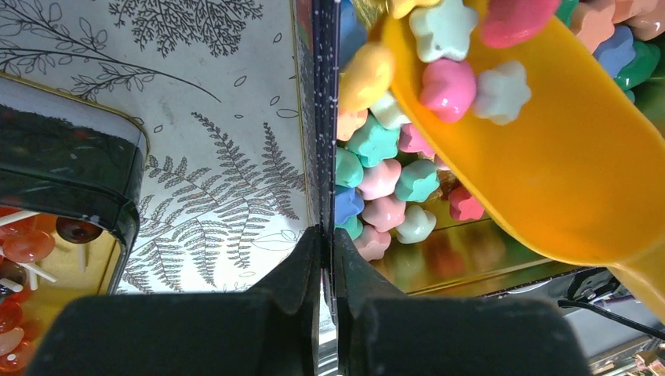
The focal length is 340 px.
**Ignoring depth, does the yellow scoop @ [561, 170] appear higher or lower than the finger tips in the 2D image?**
Higher.

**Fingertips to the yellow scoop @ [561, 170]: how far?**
Approximately 9.3 cm.

